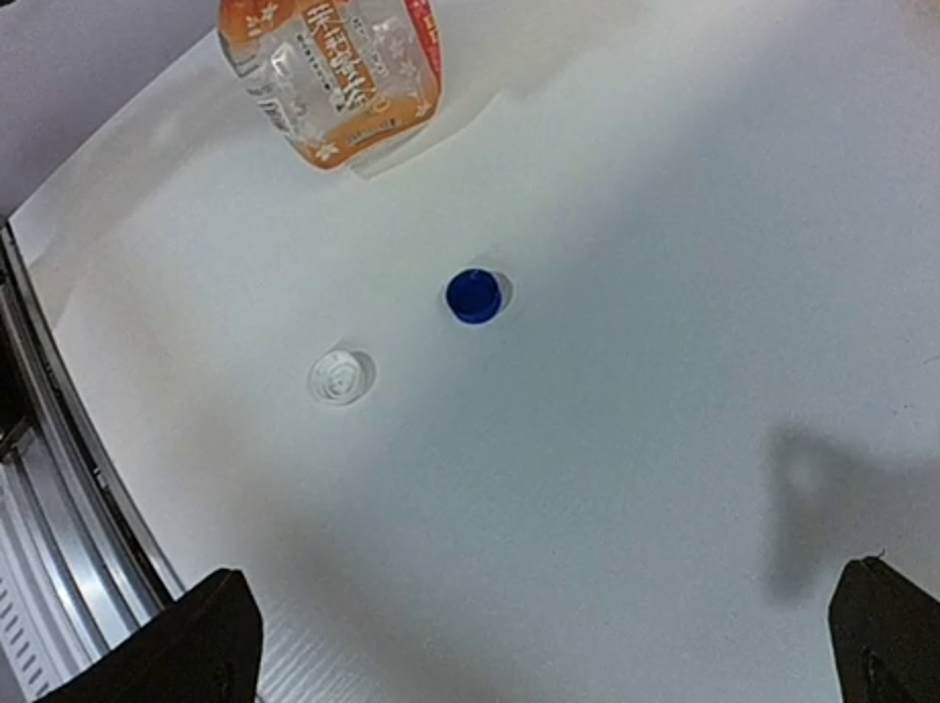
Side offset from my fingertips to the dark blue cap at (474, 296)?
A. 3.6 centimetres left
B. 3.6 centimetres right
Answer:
A
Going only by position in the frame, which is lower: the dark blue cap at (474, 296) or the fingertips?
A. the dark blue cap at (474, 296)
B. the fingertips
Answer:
B
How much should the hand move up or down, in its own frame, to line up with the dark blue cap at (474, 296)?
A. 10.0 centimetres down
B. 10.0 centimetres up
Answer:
A
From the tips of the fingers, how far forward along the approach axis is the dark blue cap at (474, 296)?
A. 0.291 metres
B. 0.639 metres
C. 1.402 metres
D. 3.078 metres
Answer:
A
